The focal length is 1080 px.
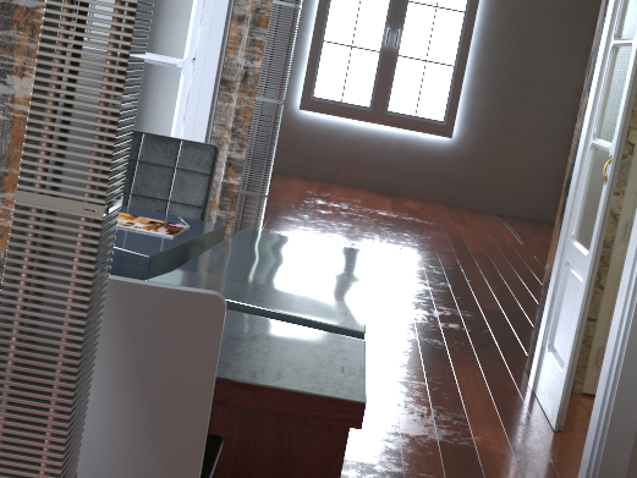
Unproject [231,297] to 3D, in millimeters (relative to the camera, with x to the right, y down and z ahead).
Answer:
(-224, 152, 2858)

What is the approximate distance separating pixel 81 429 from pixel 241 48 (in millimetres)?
3102

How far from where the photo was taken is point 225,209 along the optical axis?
4572mm

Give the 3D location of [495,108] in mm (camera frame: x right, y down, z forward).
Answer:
(1816, -1339, 10950)

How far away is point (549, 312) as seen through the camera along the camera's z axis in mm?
4817

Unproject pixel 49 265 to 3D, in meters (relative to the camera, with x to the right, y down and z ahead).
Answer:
(-0.34, 0.03, 1.40)

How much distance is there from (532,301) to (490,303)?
0.44 meters

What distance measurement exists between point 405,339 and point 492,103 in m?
6.00

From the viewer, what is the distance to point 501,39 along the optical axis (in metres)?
10.8

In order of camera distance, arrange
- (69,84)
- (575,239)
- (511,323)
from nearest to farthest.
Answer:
(69,84) → (575,239) → (511,323)

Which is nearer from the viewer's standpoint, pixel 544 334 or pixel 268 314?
pixel 268 314

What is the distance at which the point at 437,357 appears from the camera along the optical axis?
517 centimetres

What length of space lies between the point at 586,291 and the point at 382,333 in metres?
1.42

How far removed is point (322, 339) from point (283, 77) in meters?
2.05

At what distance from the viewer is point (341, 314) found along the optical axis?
9.47ft

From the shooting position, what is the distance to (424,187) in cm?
1111

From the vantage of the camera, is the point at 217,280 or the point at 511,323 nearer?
the point at 217,280

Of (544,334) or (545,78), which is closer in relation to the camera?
(544,334)

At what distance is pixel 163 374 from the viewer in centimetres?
184

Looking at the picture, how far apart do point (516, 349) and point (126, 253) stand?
116 inches

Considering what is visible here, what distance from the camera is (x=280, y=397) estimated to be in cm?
220

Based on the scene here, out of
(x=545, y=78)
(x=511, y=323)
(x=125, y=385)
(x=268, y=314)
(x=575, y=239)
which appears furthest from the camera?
(x=545, y=78)

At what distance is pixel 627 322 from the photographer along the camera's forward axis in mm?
3635
